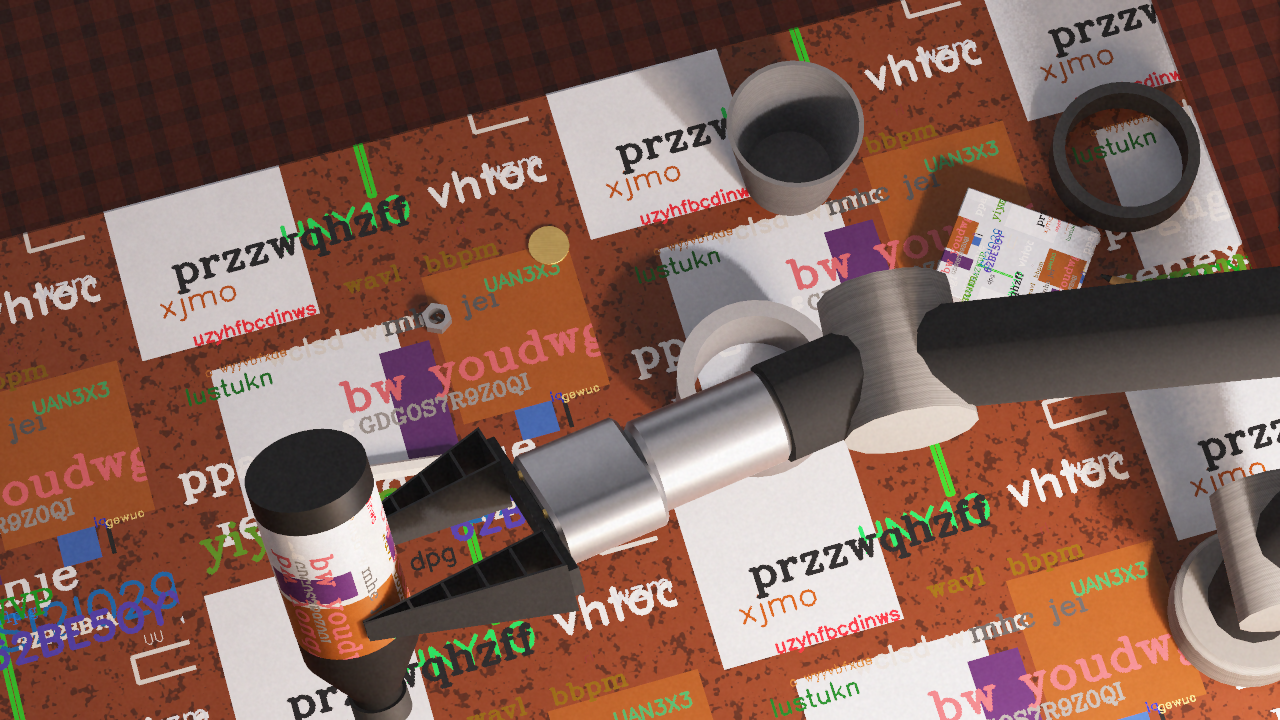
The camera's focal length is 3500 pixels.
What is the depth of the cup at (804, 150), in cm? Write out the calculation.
Real size ≈ 8.8 cm
Opposite edges: (774, 64), (822, 202)
Apparent size = √((822 − 774)² + (202 − 64)²) = 146 px
Distance = focal length × real size ÷ apparent size = 3500 × 8.8 ÷ 146 = 211.0 cm
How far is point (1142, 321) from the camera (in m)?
1.684
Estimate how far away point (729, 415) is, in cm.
173.1
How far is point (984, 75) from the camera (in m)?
2.197
